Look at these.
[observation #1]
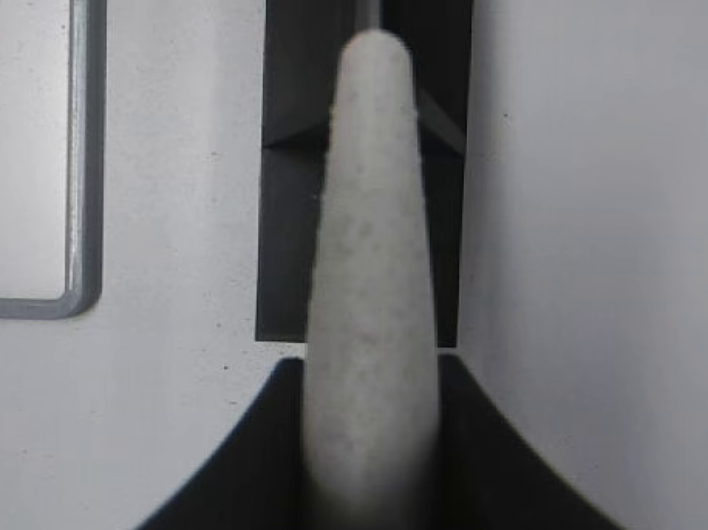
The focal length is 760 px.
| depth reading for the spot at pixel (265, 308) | 29.6 centimeters |
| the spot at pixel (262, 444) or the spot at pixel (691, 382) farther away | the spot at pixel (691, 382) |
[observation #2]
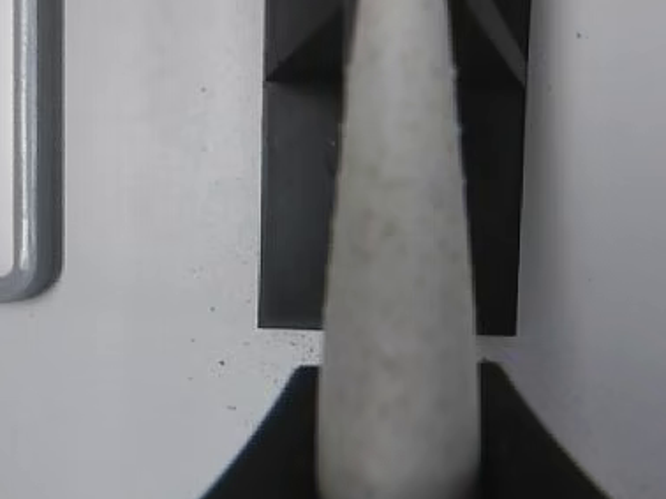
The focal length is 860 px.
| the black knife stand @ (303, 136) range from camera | 26.1 centimeters |
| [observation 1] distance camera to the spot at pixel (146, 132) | 29.4 centimeters |
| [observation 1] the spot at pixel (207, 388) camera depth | 30.2 centimeters |
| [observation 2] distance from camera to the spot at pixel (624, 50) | 25.7 centimeters |
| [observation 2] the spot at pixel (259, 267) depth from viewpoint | 26.8 centimeters |
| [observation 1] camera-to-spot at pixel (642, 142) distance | 29.6 centimeters |
